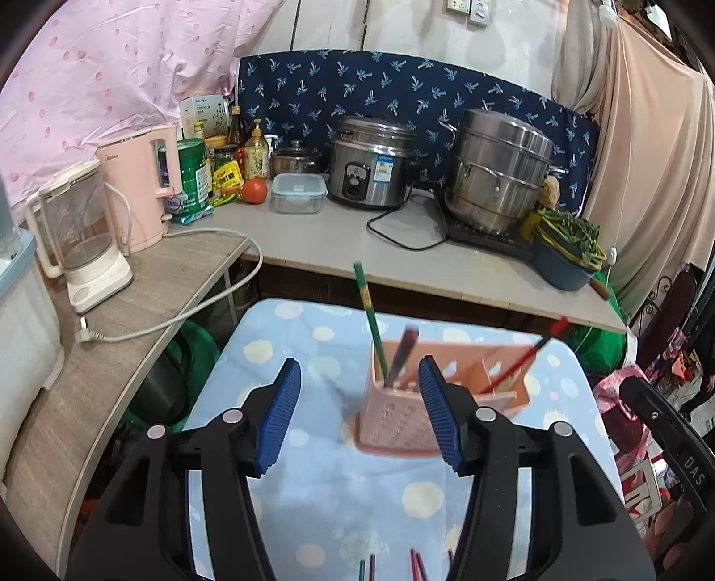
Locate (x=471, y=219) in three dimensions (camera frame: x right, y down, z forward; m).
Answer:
(0.302, -0.189, 0.676)

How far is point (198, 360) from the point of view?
1.835ft

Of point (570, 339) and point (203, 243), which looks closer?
point (203, 243)

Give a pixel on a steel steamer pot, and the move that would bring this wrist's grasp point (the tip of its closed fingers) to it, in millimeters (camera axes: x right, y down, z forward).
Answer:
[501,170], offset (349, -326, 430)

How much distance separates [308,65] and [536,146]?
803 mm

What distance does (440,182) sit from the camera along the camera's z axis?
990mm

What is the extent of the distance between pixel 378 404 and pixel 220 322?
54.7 cm

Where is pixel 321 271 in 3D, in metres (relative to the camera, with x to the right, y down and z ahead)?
(-0.071, -0.036, 0.531)

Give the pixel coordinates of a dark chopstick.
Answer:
[402, 358]

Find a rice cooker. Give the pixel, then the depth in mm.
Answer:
(369, 166), 680 mm

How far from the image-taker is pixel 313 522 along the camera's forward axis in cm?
21.2

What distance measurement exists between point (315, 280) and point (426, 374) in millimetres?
572

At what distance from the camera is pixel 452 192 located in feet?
2.301

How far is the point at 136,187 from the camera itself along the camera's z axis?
14.80 inches

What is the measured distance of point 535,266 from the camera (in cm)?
67.3

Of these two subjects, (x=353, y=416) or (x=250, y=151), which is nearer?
(x=353, y=416)

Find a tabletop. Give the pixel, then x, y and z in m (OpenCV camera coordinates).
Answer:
(358, 242), at (0.000, -0.109, 0.623)

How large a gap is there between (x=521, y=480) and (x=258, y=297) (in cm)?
73.4

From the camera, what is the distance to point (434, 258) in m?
0.613

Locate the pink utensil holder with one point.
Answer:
(420, 402)

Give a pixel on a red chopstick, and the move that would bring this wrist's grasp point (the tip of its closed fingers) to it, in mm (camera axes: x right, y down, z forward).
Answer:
(527,358), offset (162, 31, 91)

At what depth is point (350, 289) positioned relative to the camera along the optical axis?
0.651 m

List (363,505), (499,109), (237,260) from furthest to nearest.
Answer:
(499,109), (237,260), (363,505)
